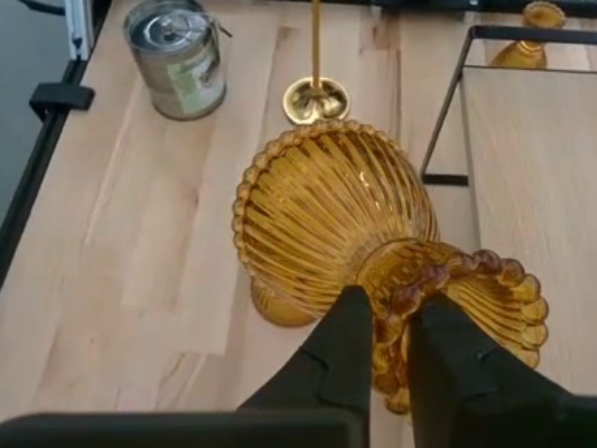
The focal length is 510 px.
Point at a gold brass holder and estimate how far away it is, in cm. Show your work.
Pixel: (313, 103)
Opposite edges: (284, 105), (345, 93)
Size in pixels = √((345 - 284)² + (105 - 93)²) = 62 px
Real size ≈ 6.4 cm
Depth = focal length × real size / size in pixels = 510 × 6.4 / 62 = 52.6 cm
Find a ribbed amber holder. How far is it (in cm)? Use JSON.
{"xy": [333, 218], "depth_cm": 14.4}
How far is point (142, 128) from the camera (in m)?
0.502
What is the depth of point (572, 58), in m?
0.553
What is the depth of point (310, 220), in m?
0.147
